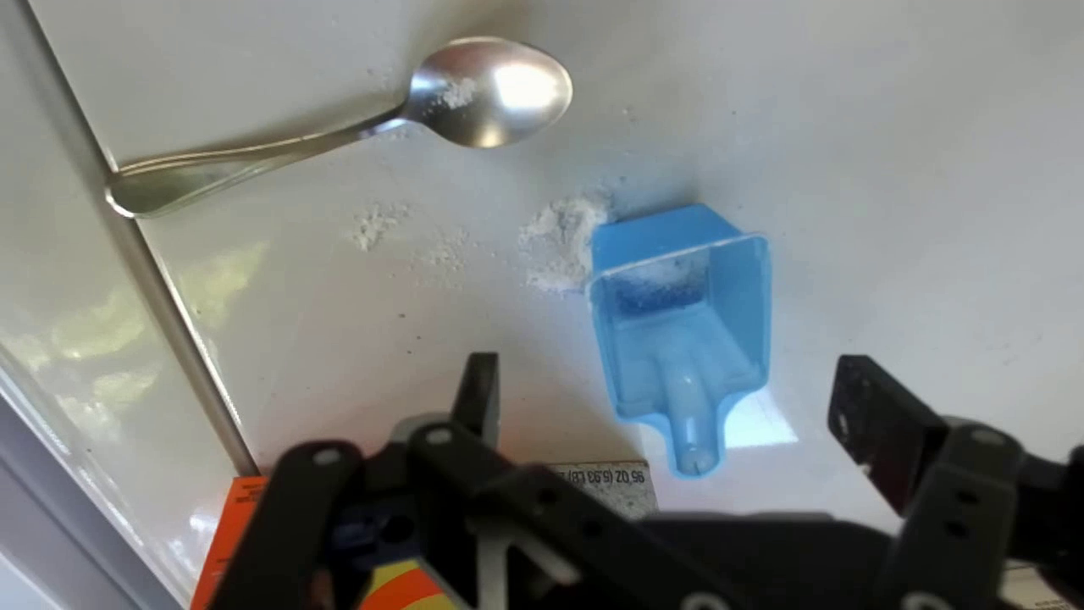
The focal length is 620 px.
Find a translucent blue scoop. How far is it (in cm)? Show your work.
Pixel: (679, 289)
Endpoints: (678, 208), (678, 474)
Apparent size = 474 - 208 = 266 px
True size ~ 11.1 cm
Distance = focal length * true size / apparent size = 620 * 11.1 / 266 = 25.9 cm
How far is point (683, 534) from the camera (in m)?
0.091
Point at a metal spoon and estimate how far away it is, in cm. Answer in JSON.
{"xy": [491, 87], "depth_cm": 19.5}
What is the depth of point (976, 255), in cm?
27.5
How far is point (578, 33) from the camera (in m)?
0.198
